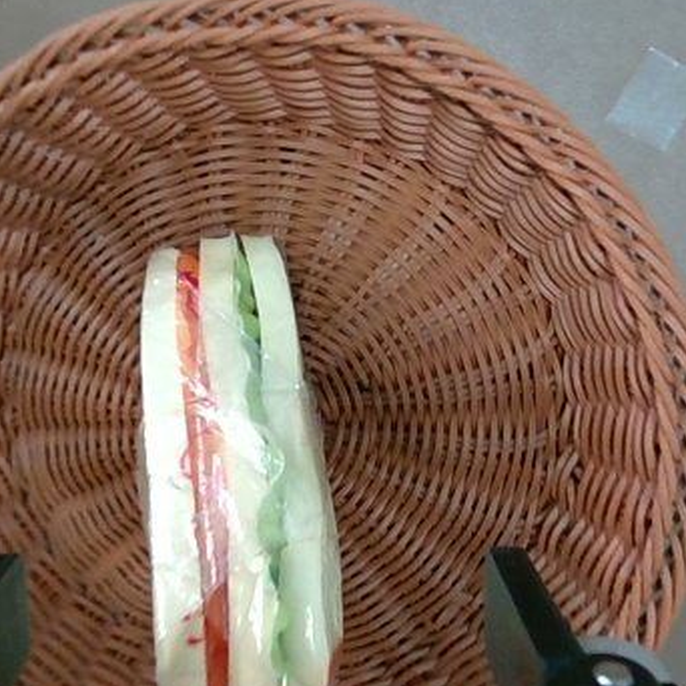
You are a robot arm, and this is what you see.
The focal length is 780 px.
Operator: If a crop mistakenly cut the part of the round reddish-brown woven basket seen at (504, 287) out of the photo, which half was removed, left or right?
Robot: right
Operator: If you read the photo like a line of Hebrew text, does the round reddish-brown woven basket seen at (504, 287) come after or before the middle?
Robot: before
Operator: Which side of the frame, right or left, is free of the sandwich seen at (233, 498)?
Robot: right
